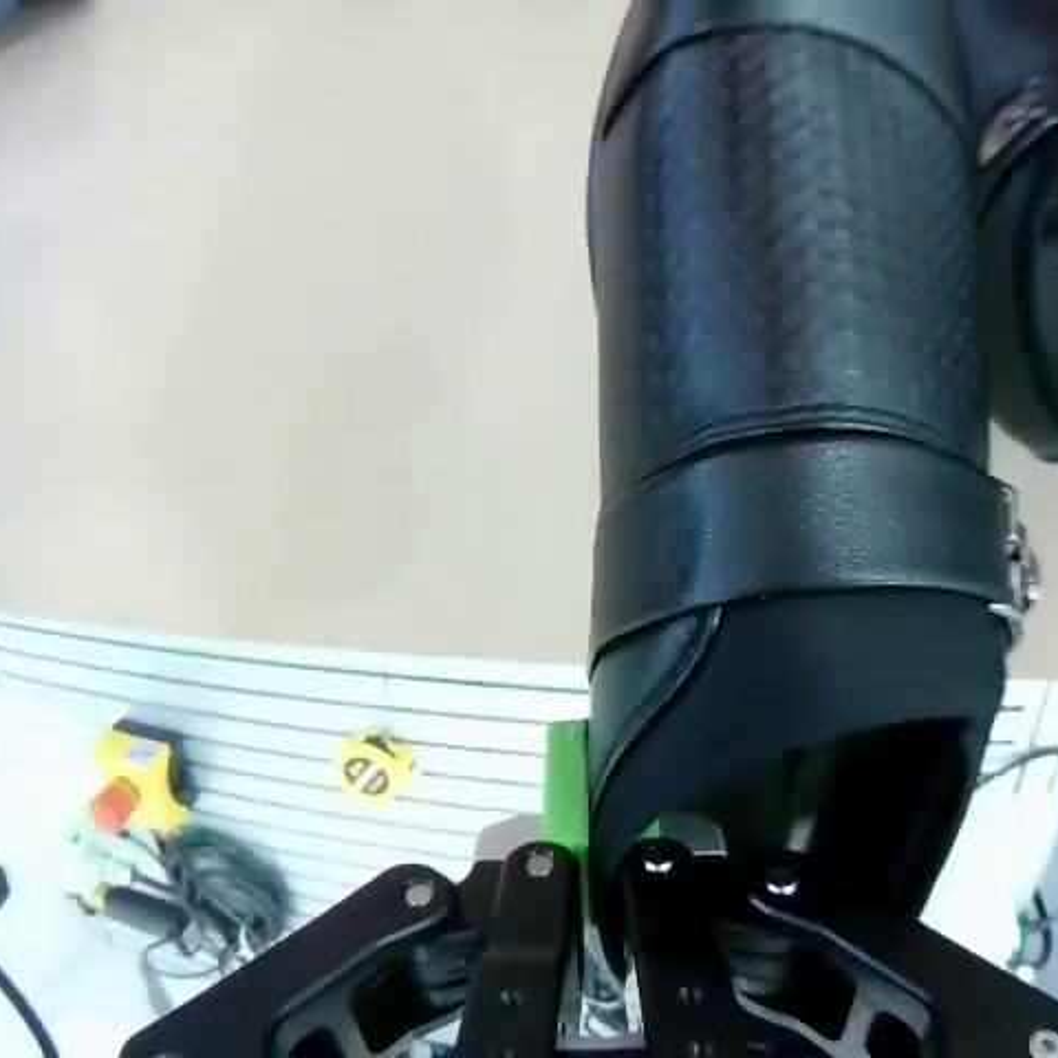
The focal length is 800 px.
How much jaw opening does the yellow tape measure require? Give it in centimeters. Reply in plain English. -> It's about 5.6 centimetres across.
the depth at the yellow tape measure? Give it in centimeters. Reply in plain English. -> That's 59.5 centimetres.
